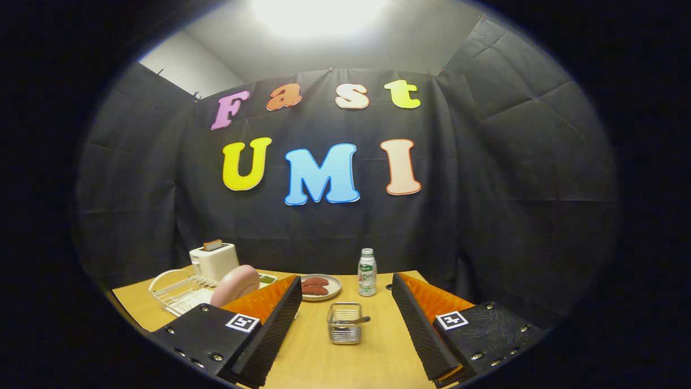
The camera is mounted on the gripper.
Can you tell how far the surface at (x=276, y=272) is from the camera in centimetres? 78.6
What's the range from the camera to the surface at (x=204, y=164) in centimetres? 89.1
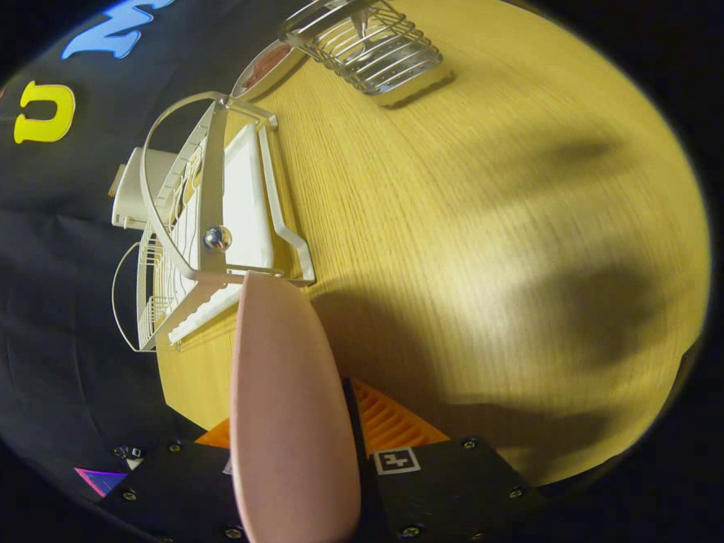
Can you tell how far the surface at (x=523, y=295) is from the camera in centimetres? 10.7
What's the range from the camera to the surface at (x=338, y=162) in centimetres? 19.3
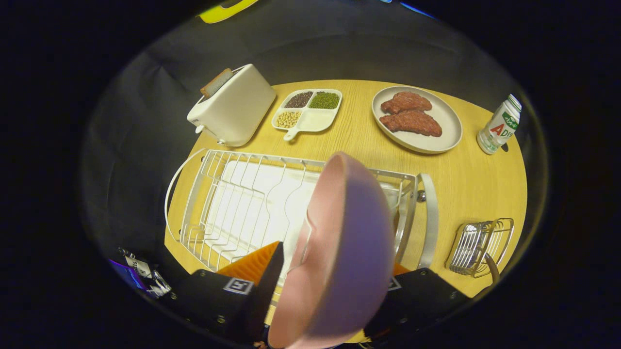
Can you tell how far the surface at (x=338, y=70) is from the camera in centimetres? 36.6
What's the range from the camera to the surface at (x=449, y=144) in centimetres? 22.0
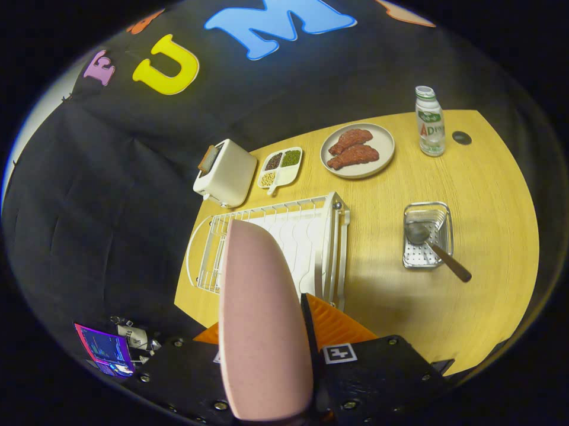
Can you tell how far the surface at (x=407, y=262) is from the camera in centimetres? 28.0
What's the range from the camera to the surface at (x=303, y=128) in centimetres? 65.1
